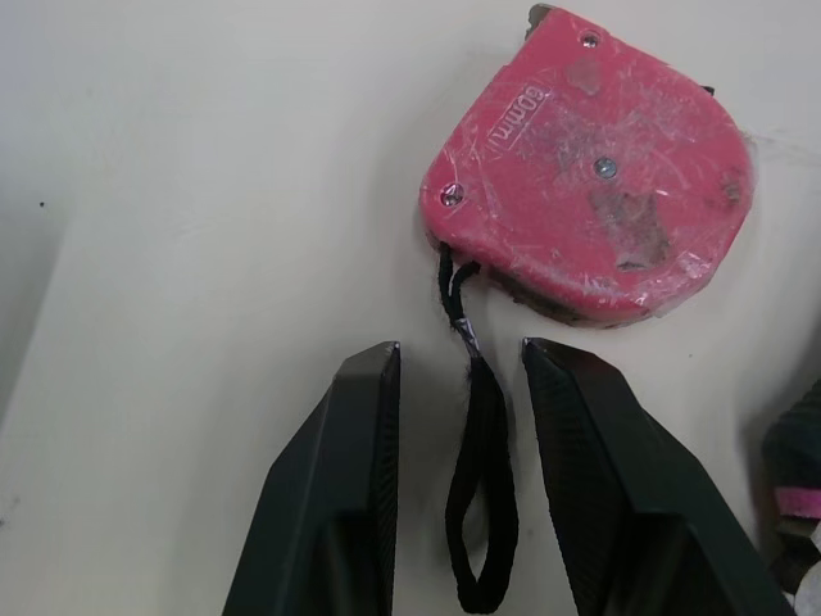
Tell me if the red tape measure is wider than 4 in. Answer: No.
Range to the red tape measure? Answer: 3.9 in.
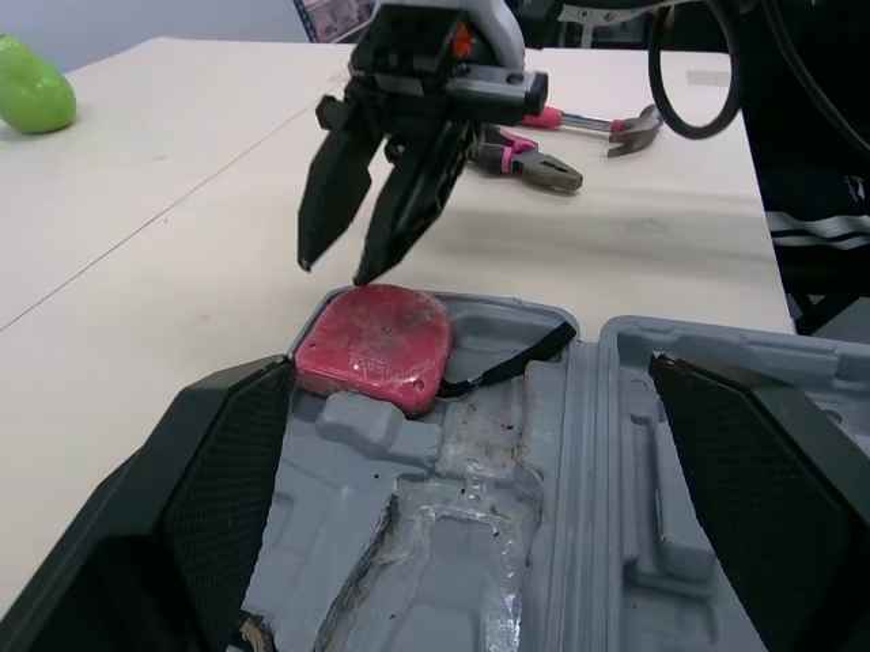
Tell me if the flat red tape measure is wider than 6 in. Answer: No.
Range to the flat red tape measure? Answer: 8.9 in.
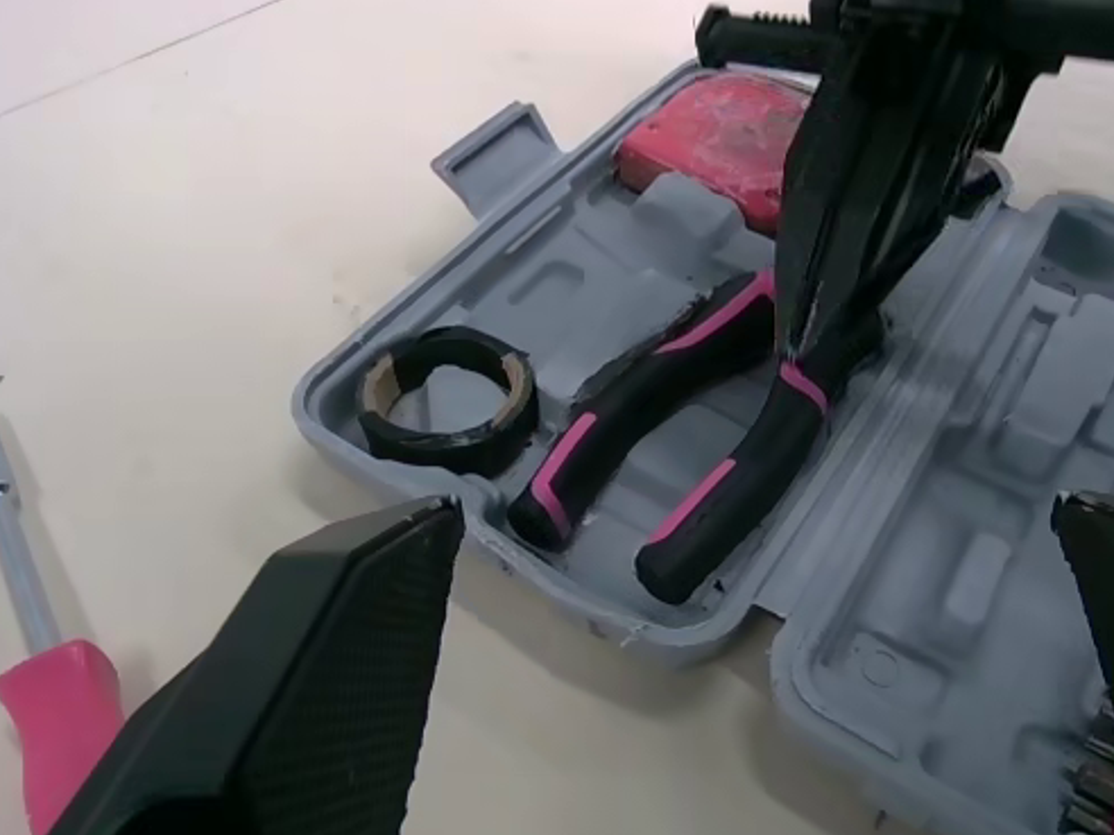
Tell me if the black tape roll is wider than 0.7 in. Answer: Yes.
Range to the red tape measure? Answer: 11.3 in.
